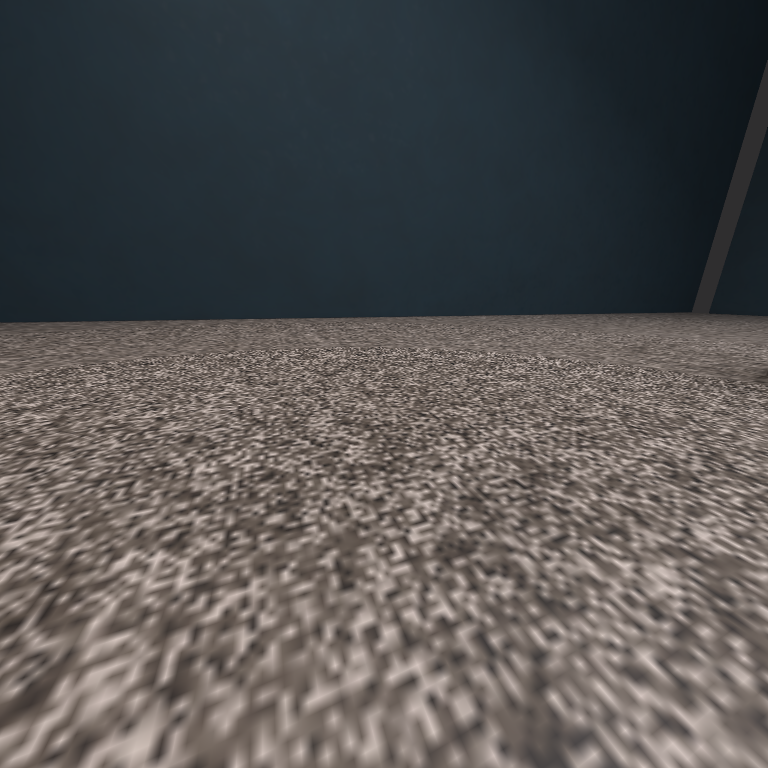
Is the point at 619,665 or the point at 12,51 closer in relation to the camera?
the point at 619,665

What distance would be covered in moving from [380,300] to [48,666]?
267.7 centimetres

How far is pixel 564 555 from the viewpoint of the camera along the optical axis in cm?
24.1

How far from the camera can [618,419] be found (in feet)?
1.675

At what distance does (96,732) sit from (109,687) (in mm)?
19

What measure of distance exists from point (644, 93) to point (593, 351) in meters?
3.971

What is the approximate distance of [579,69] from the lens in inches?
109.17

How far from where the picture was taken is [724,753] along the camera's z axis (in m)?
0.137

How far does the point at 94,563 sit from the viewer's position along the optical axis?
0.228 m

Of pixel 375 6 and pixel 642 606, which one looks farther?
pixel 375 6

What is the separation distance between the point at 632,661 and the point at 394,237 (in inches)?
109.85

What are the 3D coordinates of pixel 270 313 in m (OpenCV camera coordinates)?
(-0.902, -0.560, 2.383)

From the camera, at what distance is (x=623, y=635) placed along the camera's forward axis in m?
0.184

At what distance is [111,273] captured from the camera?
1969 millimetres

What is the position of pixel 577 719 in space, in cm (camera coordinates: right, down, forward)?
(9.5, 16.5, 14.7)

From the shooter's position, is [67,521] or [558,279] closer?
[67,521]

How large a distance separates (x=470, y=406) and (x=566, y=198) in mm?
3653

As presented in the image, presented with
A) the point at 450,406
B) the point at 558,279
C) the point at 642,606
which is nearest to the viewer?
the point at 642,606

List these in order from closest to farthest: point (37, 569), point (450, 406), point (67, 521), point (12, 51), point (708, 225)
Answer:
point (37, 569), point (67, 521), point (450, 406), point (12, 51), point (708, 225)

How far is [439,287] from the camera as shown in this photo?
2858 mm

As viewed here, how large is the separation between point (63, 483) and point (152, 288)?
2.282m

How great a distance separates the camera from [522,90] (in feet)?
8.636

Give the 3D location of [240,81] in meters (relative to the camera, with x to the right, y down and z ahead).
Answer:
(-0.930, -1.960, 1.943)
